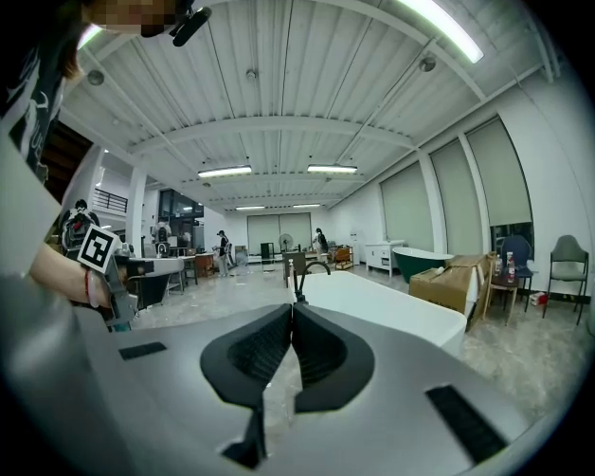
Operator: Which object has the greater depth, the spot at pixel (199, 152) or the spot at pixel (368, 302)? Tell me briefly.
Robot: I'd go with the spot at pixel (199, 152).
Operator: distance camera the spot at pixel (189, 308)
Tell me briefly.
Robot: Close to 1.93 m.
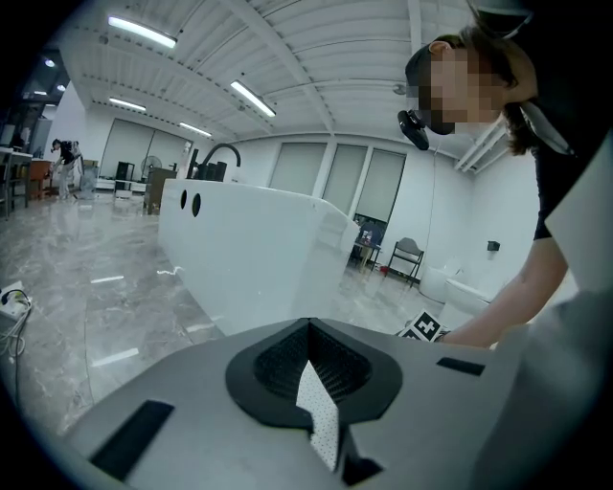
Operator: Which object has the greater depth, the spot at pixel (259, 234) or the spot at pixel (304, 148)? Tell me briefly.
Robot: I'd go with the spot at pixel (304, 148).
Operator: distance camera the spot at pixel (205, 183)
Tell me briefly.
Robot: Close to 0.50 m.
